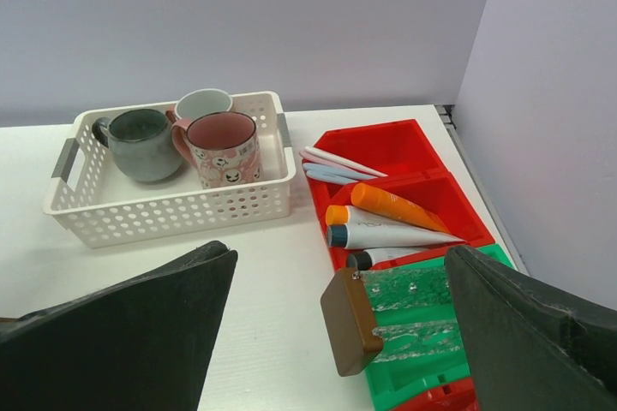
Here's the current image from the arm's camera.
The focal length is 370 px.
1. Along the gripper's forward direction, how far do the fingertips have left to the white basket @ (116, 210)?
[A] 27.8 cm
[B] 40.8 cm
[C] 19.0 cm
C
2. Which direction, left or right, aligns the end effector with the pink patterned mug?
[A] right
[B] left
B
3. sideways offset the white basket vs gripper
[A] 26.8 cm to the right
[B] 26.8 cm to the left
B
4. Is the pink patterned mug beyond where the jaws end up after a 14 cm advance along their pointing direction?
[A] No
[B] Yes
B
